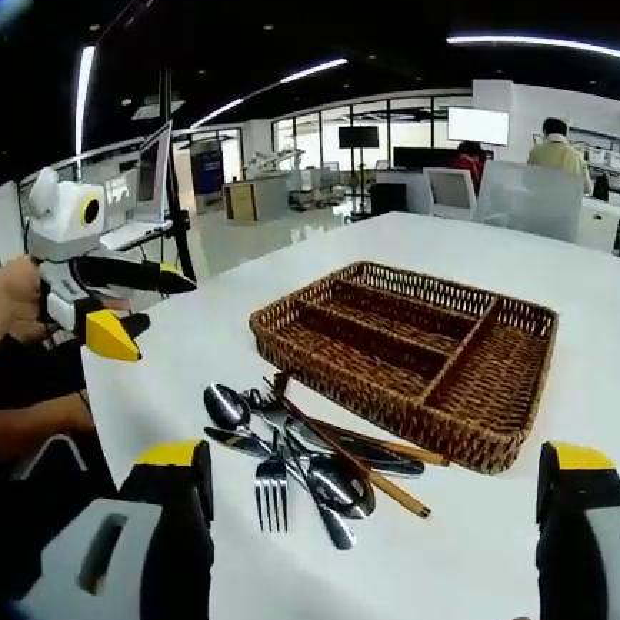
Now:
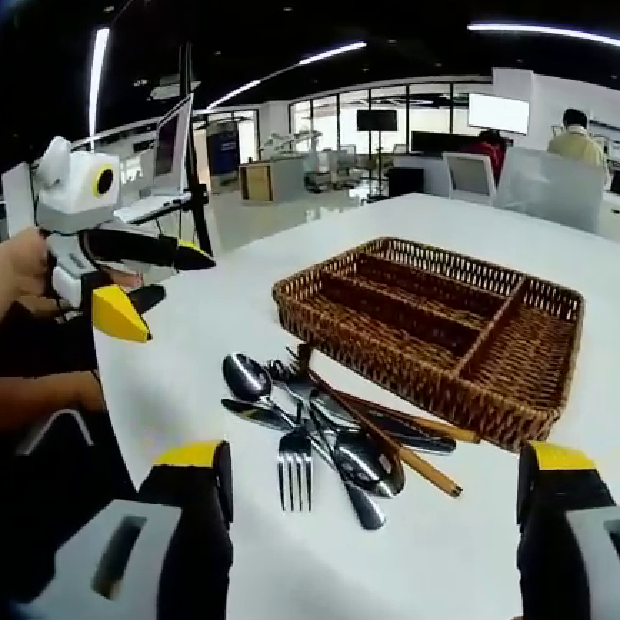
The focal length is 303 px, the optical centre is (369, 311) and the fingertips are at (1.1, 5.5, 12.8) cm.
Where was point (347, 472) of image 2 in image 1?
[321, 495]
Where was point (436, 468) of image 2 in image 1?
[405, 491]
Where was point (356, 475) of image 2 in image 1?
[330, 498]
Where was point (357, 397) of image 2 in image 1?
[330, 424]
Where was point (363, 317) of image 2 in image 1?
[337, 344]
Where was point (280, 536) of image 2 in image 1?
[260, 554]
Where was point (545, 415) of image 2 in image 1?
[509, 438]
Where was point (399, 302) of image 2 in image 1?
[370, 329]
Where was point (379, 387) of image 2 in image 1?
[351, 414]
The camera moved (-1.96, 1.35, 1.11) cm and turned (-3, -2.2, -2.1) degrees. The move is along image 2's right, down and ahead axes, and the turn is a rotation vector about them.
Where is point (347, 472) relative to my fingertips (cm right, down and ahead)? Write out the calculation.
Same point in image 1: (321, 495)
Lens distortion: too large to triangulate
Estimated depth ≈ 20.7 cm
Right of the camera ≈ -1.7 cm
Down from the camera ≈ 12.2 cm
Offset = (right, down, depth) − fingertips = (-1.7, 12.2, 20.7) − (1.1, 5.5, 12.8) = (-2.8, 6.7, 7.9) cm
Between the fingers? no
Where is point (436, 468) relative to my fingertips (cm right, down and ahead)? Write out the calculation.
Same point in image 1: (405, 491)
Lens distortion: too large to triangulate
Estimated depth ≈ 21.0 cm
Right of the camera ≈ 5.2 cm
Down from the camera ≈ 12.3 cm
Offset = (right, down, depth) − fingertips = (5.2, 12.3, 21.0) − (1.1, 5.5, 12.8) = (4.1, 6.8, 8.2) cm
Between the fingers? no
